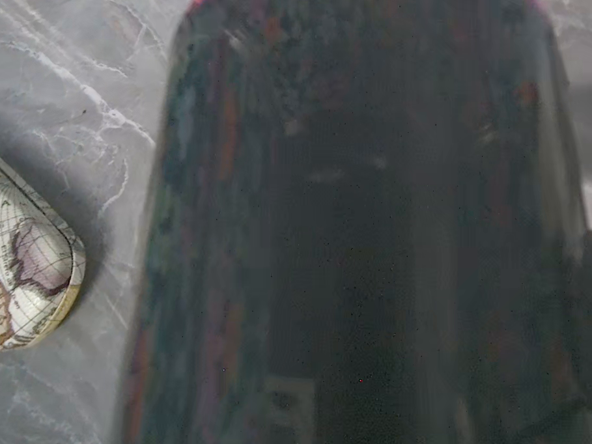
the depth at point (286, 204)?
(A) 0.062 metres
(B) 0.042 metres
(A)
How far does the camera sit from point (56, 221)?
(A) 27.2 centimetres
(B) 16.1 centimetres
(A)
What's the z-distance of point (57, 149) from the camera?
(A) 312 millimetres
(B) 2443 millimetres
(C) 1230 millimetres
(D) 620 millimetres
(A)
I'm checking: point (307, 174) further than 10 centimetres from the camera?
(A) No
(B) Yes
(A)
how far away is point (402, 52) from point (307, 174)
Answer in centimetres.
2.3 centimetres
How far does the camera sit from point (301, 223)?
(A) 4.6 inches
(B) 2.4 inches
(B)
